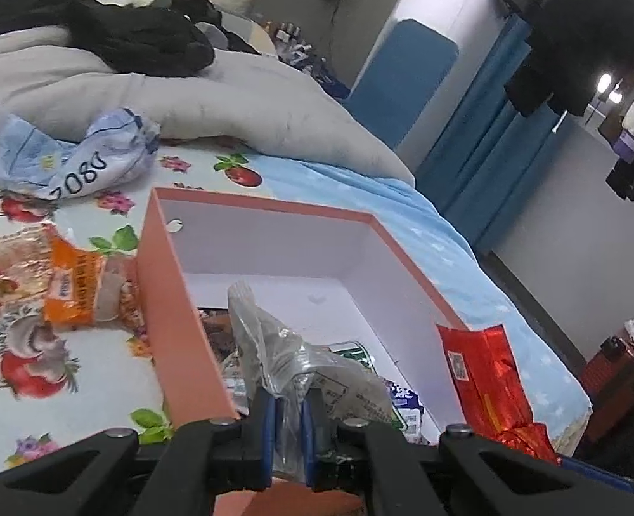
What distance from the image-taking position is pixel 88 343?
1.408 ft

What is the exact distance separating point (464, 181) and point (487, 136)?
28.4 centimetres

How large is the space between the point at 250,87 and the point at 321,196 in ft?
1.02

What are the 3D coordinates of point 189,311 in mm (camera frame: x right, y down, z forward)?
(-100, 41, 363)

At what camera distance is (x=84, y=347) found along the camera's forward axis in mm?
423

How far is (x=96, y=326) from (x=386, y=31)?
6.182ft

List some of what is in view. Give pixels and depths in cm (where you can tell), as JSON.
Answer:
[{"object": "clear plastic snack bag", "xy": [271, 344]}, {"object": "blue-and-white packet", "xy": [408, 401], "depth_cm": 48.1}, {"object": "grey quilt", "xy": [36, 75], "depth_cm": 63.7}, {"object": "open pink box", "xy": [189, 322], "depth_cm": 36.2}, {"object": "red foil packet", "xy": [480, 379]}, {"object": "green-printed packet", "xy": [354, 353]}]

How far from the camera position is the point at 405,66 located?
6.057 feet

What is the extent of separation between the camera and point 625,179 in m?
1.49

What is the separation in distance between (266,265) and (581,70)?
129.5 cm

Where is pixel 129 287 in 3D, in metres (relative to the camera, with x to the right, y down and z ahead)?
(-0.195, 0.029, 0.469)

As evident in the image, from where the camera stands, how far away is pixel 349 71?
2.08 metres

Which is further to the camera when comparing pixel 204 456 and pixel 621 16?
pixel 621 16

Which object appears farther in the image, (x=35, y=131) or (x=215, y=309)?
(x=35, y=131)

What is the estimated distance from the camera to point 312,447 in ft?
0.34

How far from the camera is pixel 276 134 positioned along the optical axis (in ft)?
3.02

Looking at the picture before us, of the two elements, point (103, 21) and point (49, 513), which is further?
point (103, 21)

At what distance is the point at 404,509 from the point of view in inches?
2.59
